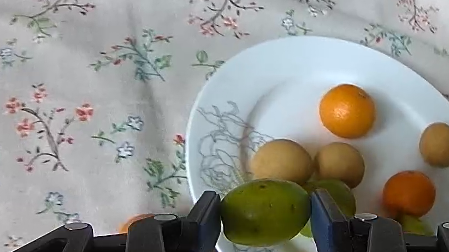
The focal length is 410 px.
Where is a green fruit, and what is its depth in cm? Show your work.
Pixel: (263, 214)
Opposite edges: (265, 179), (265, 246)
Apparent size = 246 - 179 = 67 px
Physical size ≈ 2.5 cm
Depth = focal length * physical size / apparent size = 410 * 2.5 / 67 = 15.3 cm
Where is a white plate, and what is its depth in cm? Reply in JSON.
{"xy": [266, 95], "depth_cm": 25.1}
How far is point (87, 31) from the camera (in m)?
0.25
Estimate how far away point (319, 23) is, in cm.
31.4
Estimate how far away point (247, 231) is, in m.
0.14
